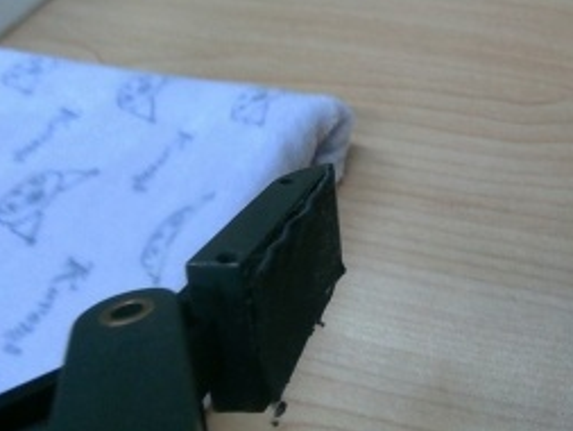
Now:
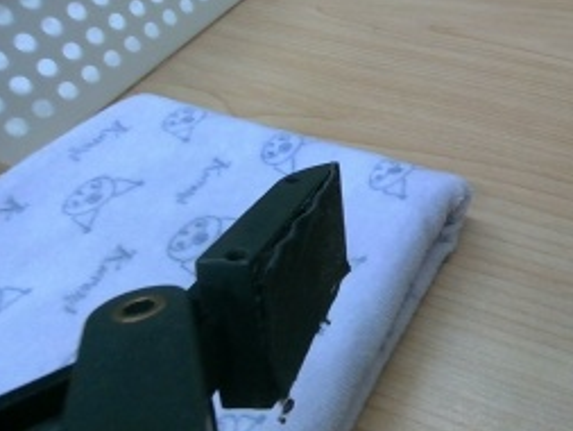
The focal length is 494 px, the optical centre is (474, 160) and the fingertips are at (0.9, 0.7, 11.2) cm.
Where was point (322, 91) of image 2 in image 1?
[205, 30]
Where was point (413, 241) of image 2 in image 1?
[270, 170]
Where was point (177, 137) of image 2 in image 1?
[19, 89]
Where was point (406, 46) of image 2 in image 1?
out of view
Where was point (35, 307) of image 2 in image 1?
out of view
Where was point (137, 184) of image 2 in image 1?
out of view
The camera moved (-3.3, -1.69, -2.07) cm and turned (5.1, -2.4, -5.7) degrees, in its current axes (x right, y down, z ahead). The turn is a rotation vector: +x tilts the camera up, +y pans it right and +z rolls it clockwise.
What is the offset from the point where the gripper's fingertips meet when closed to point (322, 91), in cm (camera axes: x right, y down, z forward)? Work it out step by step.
Same point in image 1: (205, 30)
Lens distortion: small
With the camera's turn undone = (205, 30) rotated by (-5.1, 2.4, 5.7) degrees = (248, 54)
Disparity in x = 248 - 322 = -74 px
Pixels from centre = 248 - 474 = -226 px
Depth = (focal length · move right - pixels from centre · move ahead) / disparity = (494 · (-3.3) - (-226) · (-2.07)) / (-74) = (-1630.2 - 467.82) / (-74) = -2098.02 / (-74) = 28.4 cm
Right of the camera = (x - centre x) · depth / focal length = (322 - 474) · 28.4 / 494 = -8.7 cm
Down from the camera = (y - centre y) · depth / focal length = (91 - 160) · 28.4 / 494 = -4.0 cm
From the fingertips = (right, down, depth) - fingertips = (-8.7, -4.0, 28.4) - (0.9, 0.7, 11.2) = (-9.6, -4.7, 17.2) cm
Between the fingers? no
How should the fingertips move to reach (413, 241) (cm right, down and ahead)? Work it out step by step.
Same point in image 1: (270, 170)
Lens distortion: small
With the camera's turn undone = (270, 170) rotated by (-5.1, 2.4, 5.7) degrees = (291, 194)
Disparity in x = 291 - 413 = -122 px
Pixels from centre = 291 - 474 = -183 px
Depth = (focal length · move right - pixels from centre · move ahead) / disparity = (494 · (-3.3) - (-183) · (-2.07)) / (-122) = (-1630.2 - 378.81) / (-122) = -2009.01 / (-122) = 16.5 cm
Right of the camera = (x - centre x) · depth / focal length = (413 - 474) · 16.5 / 494 = -2.0 cm
Down from the camera = (y - centre y) · depth / focal length = (241 - 160) · 16.5 / 494 = 2.7 cm
From the fingertips = (right, down, depth) - fingertips = (-2.0, 2.7, 16.5) - (0.9, 0.7, 11.2) = (-2.9, 2.0, 5.3) cm
Between the fingers? no
